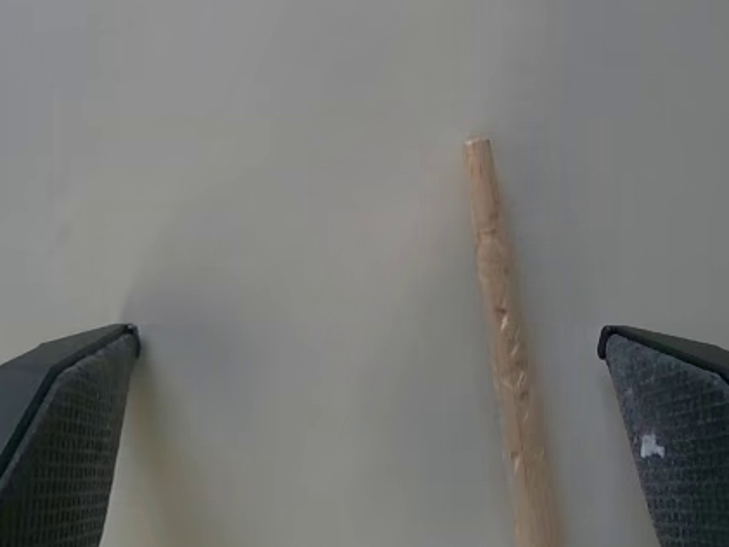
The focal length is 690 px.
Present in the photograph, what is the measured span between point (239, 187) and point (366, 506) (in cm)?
5.3

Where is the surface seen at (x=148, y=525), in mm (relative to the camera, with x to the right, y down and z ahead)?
(-33, 39, 101)

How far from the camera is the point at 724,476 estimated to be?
75mm

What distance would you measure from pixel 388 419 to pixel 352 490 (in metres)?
0.01

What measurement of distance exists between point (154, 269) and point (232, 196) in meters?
0.02

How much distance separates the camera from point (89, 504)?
7.7 cm

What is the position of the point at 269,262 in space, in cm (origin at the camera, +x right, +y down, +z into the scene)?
(-1.5, -0.2, 10.6)

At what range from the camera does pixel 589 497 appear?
10.5 centimetres

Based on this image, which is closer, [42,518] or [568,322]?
[42,518]

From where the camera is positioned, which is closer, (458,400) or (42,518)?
(42,518)

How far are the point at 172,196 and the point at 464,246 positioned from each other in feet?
0.15

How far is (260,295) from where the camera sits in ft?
0.35

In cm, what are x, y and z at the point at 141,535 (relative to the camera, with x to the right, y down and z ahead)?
(-3.4, 4.1, 10.1)

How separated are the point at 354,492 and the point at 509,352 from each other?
0.106ft

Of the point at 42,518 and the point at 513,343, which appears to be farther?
the point at 513,343

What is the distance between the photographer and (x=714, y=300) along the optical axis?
11.1cm

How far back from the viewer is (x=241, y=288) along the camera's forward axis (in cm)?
10.5

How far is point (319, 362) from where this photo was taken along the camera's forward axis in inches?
4.14

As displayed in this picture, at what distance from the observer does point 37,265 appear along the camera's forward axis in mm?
104

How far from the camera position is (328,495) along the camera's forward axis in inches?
4.09

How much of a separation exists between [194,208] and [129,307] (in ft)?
0.06
